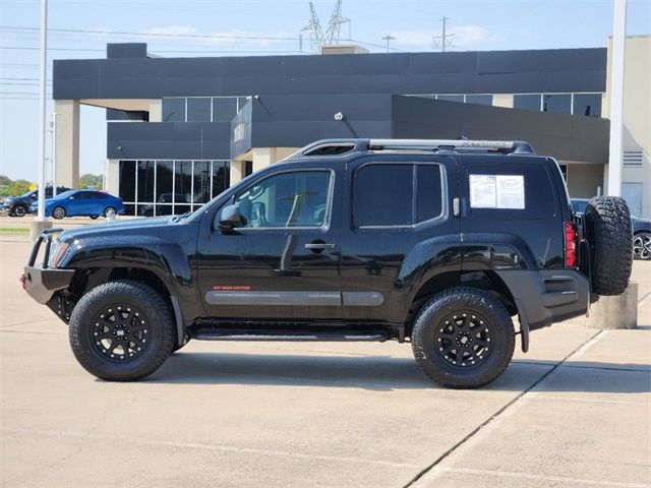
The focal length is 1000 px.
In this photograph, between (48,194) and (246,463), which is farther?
(48,194)

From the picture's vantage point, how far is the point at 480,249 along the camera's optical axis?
8508mm

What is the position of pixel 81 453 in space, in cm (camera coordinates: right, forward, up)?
(-152, 624, -131)

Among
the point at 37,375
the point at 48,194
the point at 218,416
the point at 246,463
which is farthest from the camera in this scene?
the point at 48,194

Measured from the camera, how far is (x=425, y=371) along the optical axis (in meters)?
8.48

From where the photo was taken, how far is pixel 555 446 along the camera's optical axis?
660 centimetres

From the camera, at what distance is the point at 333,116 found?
35.4 m

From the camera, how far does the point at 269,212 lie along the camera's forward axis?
873cm

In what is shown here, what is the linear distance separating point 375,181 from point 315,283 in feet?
3.45

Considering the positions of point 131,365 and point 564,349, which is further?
point 564,349

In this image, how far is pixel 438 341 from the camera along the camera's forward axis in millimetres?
8508

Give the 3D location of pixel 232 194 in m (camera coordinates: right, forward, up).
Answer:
(-0.82, 8.79, 0.43)

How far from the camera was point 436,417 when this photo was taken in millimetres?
7426

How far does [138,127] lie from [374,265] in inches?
1914

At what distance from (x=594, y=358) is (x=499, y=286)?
87.3 inches

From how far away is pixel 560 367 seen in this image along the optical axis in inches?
388

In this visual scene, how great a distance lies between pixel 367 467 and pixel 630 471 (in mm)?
1599

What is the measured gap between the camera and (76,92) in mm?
60312

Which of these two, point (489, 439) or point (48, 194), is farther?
point (48, 194)

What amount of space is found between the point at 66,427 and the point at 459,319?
3447mm

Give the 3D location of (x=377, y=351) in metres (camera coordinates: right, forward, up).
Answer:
(0.56, 10.61, -1.14)

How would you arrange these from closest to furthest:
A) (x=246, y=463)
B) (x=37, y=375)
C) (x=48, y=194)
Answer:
(x=246, y=463)
(x=37, y=375)
(x=48, y=194)

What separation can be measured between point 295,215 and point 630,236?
2.96 m
